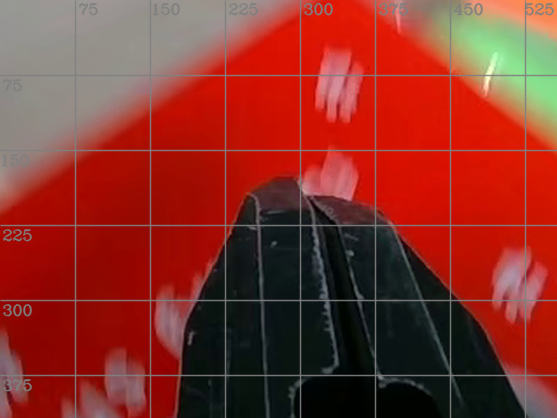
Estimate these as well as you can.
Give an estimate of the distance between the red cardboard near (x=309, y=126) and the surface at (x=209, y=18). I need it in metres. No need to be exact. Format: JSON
{"value_m": 0.16}
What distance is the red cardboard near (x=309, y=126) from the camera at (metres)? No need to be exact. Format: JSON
{"value_m": 0.14}
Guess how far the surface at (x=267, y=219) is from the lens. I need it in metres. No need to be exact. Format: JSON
{"value_m": 0.08}
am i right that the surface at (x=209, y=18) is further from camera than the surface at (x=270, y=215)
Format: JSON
{"value": true}
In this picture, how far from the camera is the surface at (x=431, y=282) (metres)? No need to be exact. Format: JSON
{"value_m": 0.08}
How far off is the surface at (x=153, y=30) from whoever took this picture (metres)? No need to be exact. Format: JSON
{"value_m": 0.27}
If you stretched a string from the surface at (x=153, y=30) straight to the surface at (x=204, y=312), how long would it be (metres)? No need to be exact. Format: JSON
{"value_m": 0.22}
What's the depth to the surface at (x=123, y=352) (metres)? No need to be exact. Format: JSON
{"value_m": 0.13}
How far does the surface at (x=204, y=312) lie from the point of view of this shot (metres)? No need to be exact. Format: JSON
{"value_m": 0.07}
